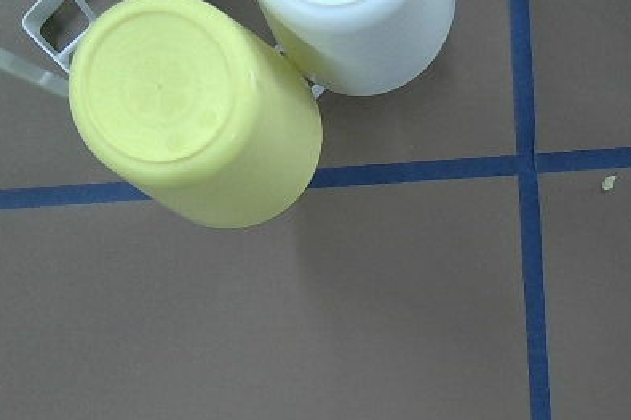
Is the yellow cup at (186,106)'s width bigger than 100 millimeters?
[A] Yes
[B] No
B
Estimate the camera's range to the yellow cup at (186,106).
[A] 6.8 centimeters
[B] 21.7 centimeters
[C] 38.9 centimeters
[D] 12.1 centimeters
B
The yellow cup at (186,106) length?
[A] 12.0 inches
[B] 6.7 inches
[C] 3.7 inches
C
